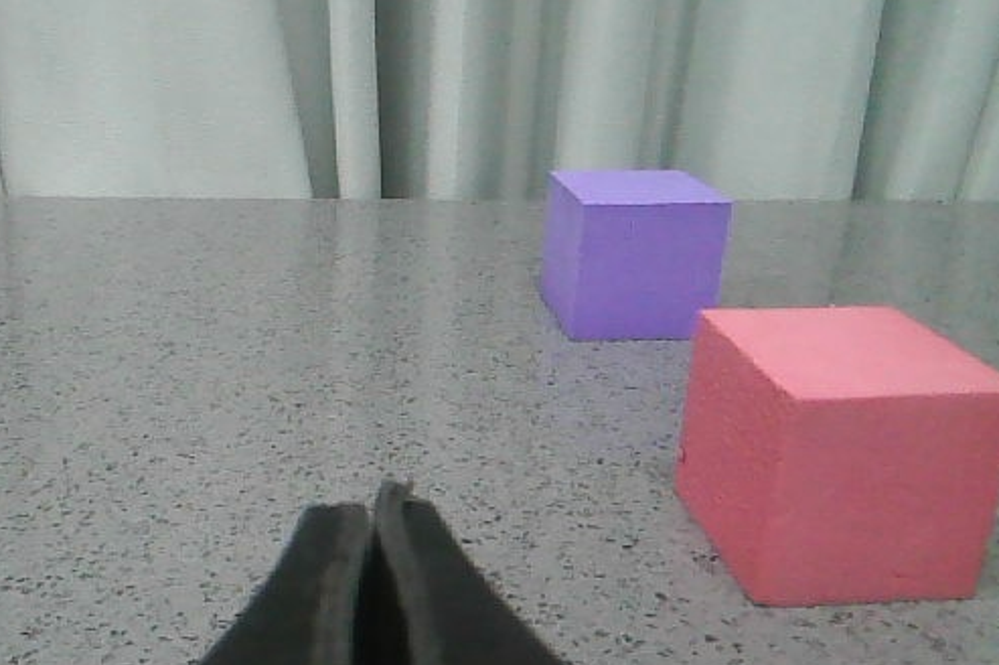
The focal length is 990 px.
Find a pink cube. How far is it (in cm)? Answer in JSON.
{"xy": [848, 438], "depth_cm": 23.7}
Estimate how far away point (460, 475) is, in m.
0.316
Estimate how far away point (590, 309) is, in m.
0.416
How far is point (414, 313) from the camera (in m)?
0.450
